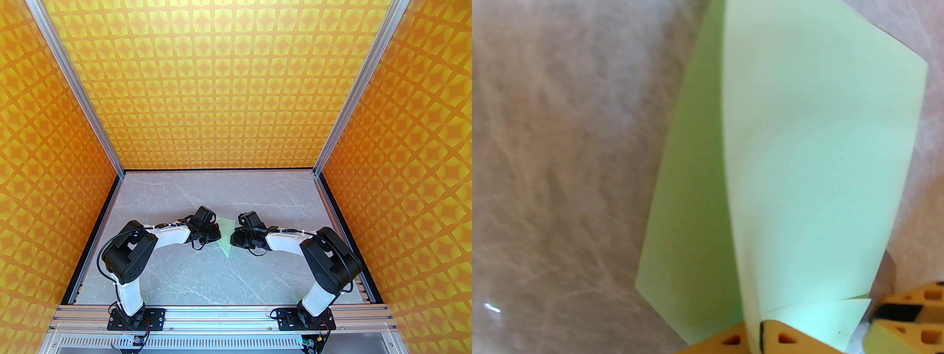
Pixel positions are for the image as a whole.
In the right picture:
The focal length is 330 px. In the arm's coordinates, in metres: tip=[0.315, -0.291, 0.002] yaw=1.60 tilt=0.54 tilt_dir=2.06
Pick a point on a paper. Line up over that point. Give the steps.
Paper: at (809, 121)
Spot straight below the gripper: (730, 316)
Error right in the image ≈ 0.029 m
Error up in the image ≈ 0.056 m
Image right, in the arm's axes = (cos(yaw), sin(yaw)) = (cos(1.60), sin(1.60)) = (-0.029, 1.000)
Image up, in the arm's axes = (-sin(yaw), cos(yaw)) = (-1.000, -0.029)
Move = error right × image right + error up × image up = 0.029 × (-0.029, 1.000) + 0.056 × (-1.000, -0.029) = (-0.057, 0.027) m
New position = tip + move = (0.315, -0.291) + (-0.057, 0.027) = (0.258, -0.264) m
Length of the move = √((-0.057)² + 0.027²) = 0.063 m
Lined up before moving (within 0.02 m)? 0.063 ≥ 0.02, so no
